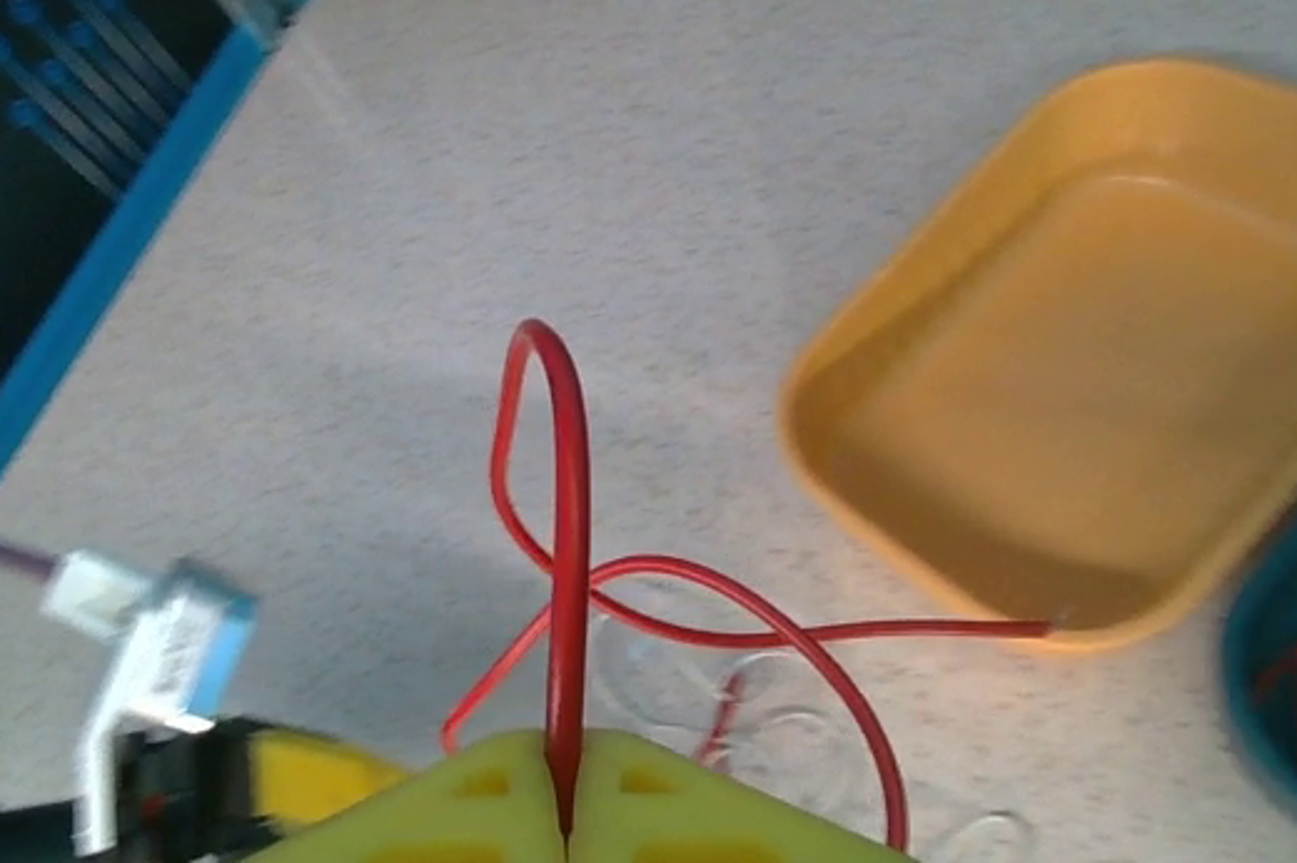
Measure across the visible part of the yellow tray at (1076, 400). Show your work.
Real size ≈ 17.0 cm
Opposite edges: (961, 187), (1291, 498)
Size in pixels = √((1291 − 961)² + (498 − 187)²) = 453 px
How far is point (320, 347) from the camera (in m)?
0.588
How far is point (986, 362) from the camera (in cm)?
43.1
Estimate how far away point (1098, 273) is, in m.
0.431
